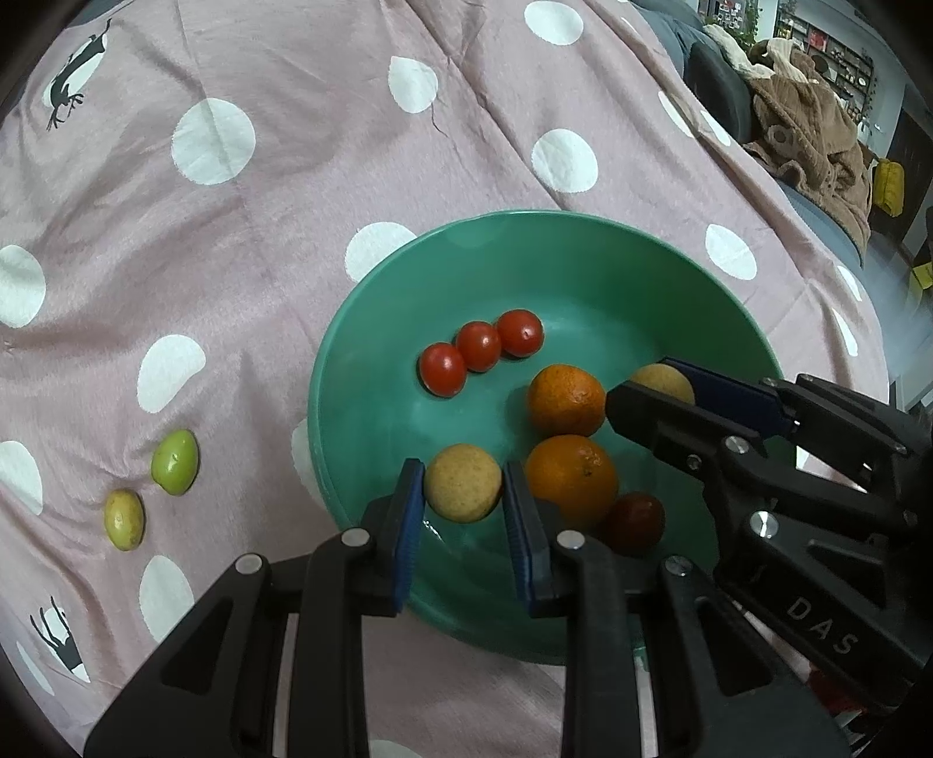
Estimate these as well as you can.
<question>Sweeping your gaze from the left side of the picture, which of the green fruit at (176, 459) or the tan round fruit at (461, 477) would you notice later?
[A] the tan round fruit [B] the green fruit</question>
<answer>[A] the tan round fruit</answer>
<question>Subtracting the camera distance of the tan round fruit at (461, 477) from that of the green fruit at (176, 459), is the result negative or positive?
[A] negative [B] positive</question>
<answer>[B] positive</answer>
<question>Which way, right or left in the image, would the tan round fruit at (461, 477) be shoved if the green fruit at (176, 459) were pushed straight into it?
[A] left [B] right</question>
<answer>[B] right</answer>
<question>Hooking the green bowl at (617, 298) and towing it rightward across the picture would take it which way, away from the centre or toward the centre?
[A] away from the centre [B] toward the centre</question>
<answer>[A] away from the centre</answer>
